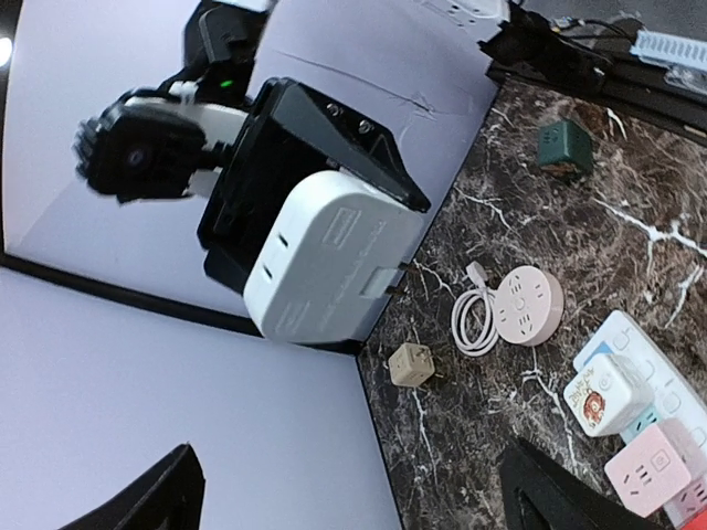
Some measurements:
robot gripper, avoid the green plug: which vertical image direction? -> down
depth check: moving the green plug to the white cube at (610, 392), does it go closer to the camera or farther from it? -> closer
Answer down or up: on screen, which way is the white cube at (610, 392) from the green plug? -> down
From the green plug, is the gripper toward the left or right edge of the image? -> left
gripper right or left of the white cube at (610, 392)? -> left
